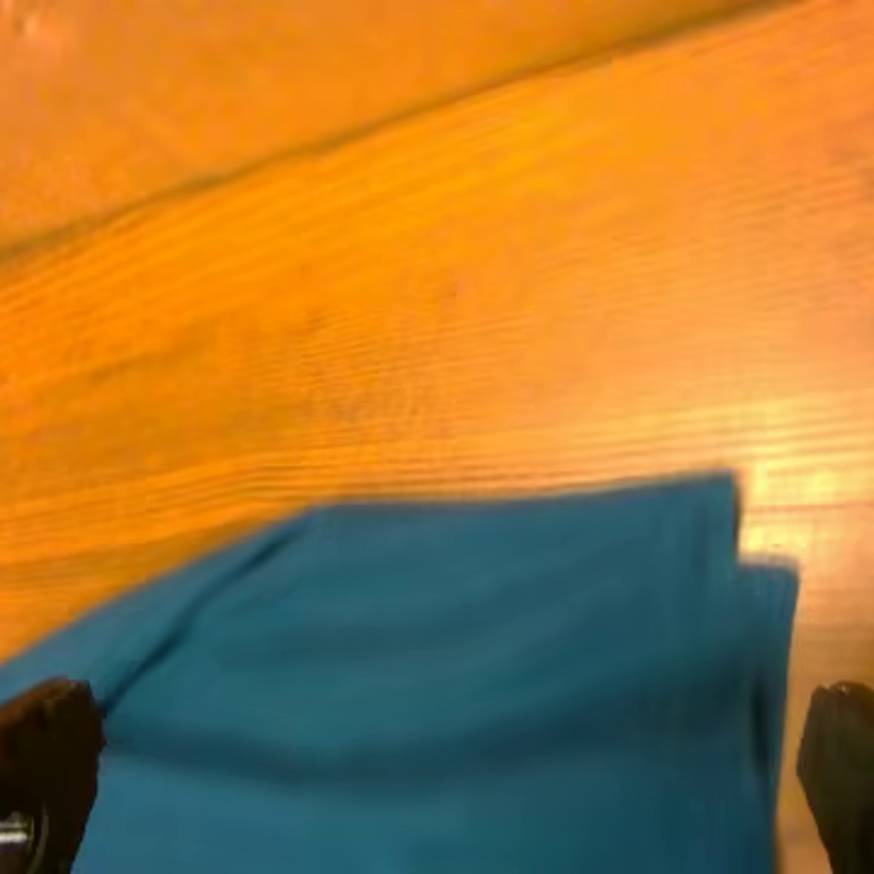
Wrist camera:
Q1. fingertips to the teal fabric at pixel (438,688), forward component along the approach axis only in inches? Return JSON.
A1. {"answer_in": 5.3}

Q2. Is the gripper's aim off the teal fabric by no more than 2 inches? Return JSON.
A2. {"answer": false}

